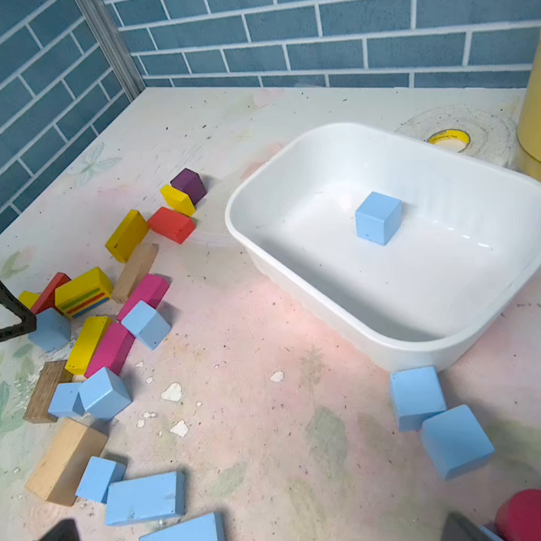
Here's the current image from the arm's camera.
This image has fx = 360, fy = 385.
Which piece, left or right, would the red disc land in if the picture were sliced top to bottom at a point between the light blue cube at (377, 218) and the red disc?
A) left
B) right
B
In a pixel editor, which arrow, left or right, would you hold to drag a marker placed on the light blue cube at (377, 218) over to the red disc?
A) left
B) right
B
A caption banner slides in from one edge of the photo. From which edge, bottom or top, must it come to cover the red disc before the light blue cube at (377, 218)?
A) bottom
B) top
A
Suppose the small cube at (459, 449) stays put and the gripper edges left from the camera's view. Does the gap between them shrink?
A) no
B) yes
A
Suppose we store range-from-camera for the red disc and the light blue cube at (377, 218). Which gets the minimum of the two ranges, the red disc or the light blue cube at (377, 218)?
A) the red disc
B) the light blue cube
A
